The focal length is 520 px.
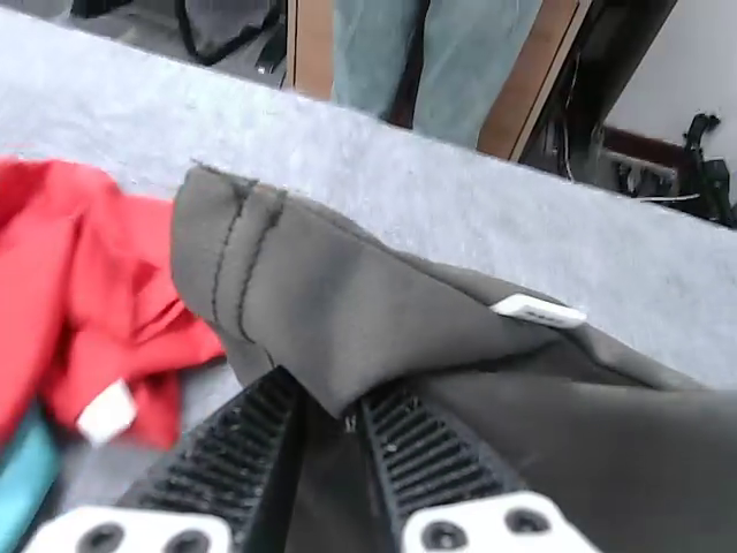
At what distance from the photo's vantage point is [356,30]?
2.718 feet

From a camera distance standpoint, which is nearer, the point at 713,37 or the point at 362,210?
the point at 362,210

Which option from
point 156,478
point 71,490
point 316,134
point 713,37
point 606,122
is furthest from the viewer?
point 606,122

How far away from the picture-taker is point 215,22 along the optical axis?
67.29 inches

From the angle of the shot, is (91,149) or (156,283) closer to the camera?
(156,283)

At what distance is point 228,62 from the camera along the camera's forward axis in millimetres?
1616

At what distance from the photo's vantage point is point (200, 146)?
349mm

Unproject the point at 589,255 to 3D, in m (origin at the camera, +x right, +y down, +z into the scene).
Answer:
(0.150, -0.011, 0.339)

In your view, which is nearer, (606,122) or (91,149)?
(91,149)

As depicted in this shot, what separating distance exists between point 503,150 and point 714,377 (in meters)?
0.892

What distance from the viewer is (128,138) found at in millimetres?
346

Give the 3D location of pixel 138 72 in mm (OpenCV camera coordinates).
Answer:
(-161, -148, 390)

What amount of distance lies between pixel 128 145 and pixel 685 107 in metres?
1.479

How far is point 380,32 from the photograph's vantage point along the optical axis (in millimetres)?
818

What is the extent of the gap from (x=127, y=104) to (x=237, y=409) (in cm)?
33.3

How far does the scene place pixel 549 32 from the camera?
92.1 centimetres

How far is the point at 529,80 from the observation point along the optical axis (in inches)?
39.04

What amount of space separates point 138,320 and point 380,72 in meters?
0.739

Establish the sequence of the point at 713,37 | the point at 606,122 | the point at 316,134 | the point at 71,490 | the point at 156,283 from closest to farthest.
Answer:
the point at 71,490
the point at 156,283
the point at 316,134
the point at 713,37
the point at 606,122

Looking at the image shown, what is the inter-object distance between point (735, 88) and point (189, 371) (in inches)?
60.36

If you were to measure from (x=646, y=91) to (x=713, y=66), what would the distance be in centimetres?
15.4

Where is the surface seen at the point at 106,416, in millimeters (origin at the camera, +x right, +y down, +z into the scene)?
(-97, 56, 205)

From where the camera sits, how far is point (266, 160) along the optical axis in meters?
0.351
